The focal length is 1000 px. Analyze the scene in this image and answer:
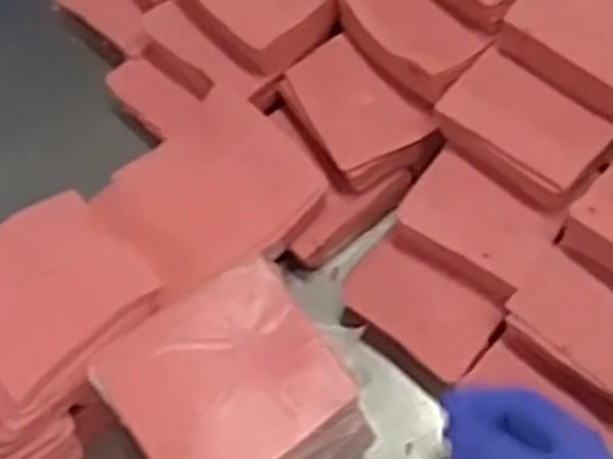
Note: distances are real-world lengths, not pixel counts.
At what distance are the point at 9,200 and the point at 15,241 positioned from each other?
133mm

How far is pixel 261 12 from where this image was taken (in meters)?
0.602

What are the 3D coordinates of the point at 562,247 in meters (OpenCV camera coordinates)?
(0.141, 0.010, 0.535)

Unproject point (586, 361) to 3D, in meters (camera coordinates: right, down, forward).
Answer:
(0.149, 0.070, 0.522)

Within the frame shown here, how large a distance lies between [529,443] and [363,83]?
0.834ft

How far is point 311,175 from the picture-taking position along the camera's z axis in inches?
23.21

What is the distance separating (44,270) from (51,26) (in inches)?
9.83

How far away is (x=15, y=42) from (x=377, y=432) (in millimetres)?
384

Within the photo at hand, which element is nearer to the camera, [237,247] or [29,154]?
[237,247]

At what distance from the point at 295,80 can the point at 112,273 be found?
0.552 feet

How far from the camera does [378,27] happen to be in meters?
0.586

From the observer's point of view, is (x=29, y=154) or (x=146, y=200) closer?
(x=146, y=200)

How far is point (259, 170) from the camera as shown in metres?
0.588

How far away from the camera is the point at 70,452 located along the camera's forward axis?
1.852 feet

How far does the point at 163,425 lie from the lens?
1.524 feet

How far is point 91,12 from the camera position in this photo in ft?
2.315

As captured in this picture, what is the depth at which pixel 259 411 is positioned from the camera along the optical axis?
468mm

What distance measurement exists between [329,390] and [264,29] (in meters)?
0.232

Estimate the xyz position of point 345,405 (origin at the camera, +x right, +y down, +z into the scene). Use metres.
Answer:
(0.019, 0.080, 0.467)

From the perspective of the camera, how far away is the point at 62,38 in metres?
0.729
